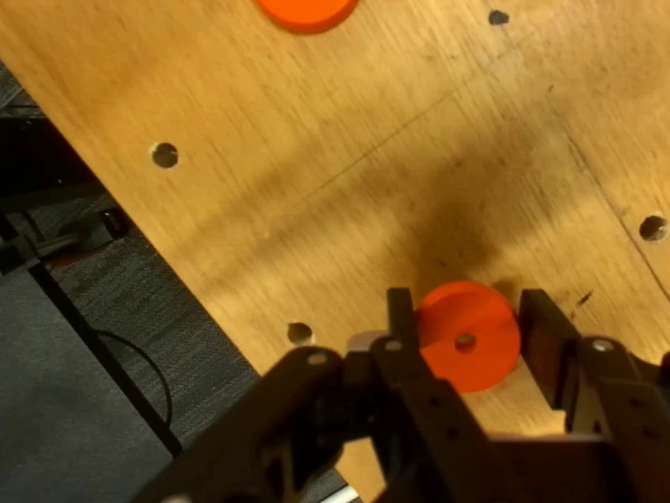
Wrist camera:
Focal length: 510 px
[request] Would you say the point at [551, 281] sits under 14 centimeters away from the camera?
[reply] Nope.
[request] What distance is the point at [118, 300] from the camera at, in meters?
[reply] 1.226 meters, roughly.
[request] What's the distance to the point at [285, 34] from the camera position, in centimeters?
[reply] I'd say 17.0 centimeters.
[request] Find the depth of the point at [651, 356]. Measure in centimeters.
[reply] Estimated at 18.4 centimeters.
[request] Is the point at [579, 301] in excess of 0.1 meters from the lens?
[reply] Yep.
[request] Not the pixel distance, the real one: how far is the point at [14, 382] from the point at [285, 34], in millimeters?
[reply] ~316 millimeters
